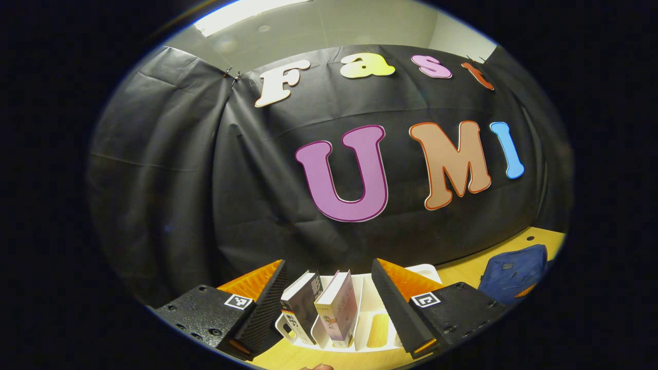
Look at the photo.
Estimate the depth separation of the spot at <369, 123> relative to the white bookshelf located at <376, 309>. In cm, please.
16.6
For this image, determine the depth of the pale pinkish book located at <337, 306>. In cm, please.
23.7
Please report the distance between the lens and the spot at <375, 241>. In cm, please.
51.9
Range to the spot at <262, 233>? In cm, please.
57.7
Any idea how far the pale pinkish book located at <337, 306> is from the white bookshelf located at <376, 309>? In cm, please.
19.1
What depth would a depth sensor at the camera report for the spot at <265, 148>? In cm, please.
57.8
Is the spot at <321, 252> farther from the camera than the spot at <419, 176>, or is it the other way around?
spot at <321, 252>
